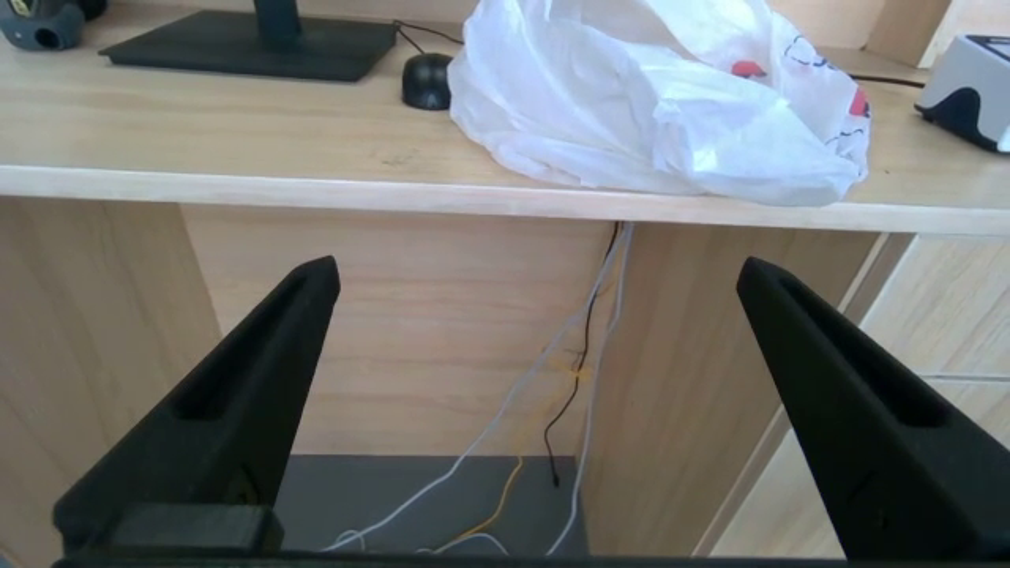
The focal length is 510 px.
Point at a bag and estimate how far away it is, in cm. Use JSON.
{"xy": [639, 95], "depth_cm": 22.8}
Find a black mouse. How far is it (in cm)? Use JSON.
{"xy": [426, 70], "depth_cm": 41.8}
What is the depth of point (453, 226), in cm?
85.1
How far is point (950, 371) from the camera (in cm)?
46.1
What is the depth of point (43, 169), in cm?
29.7
